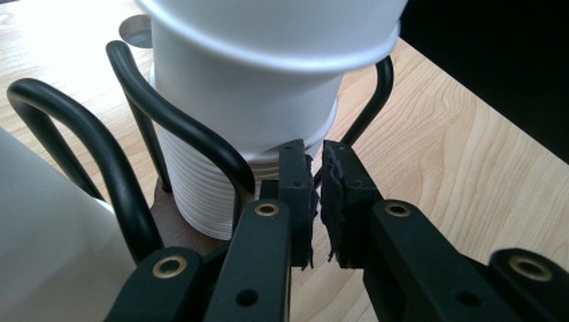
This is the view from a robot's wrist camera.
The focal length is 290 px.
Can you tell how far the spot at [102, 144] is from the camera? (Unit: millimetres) About 66 mm.
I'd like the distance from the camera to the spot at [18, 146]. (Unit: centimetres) About 6.0 cm.
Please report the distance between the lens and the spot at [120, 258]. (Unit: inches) About 3.9 in.
